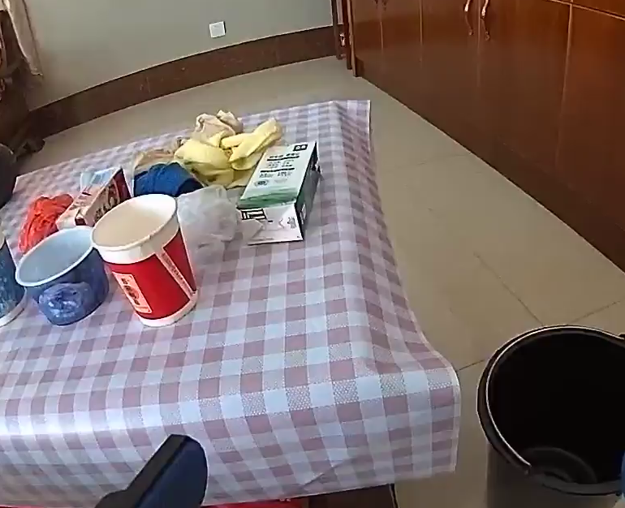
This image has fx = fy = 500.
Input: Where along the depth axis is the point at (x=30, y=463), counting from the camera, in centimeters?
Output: 33 centimeters
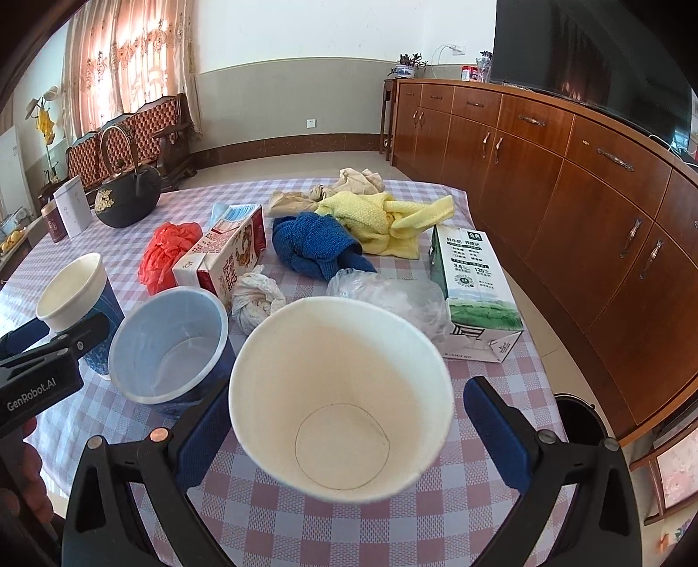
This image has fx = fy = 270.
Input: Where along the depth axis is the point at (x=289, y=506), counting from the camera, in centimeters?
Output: 11 centimeters
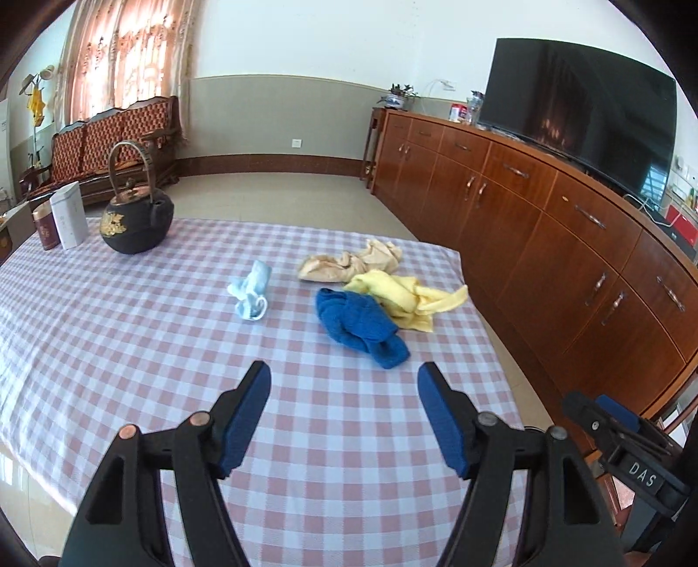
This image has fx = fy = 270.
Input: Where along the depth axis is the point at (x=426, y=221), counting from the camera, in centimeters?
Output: 146 centimeters
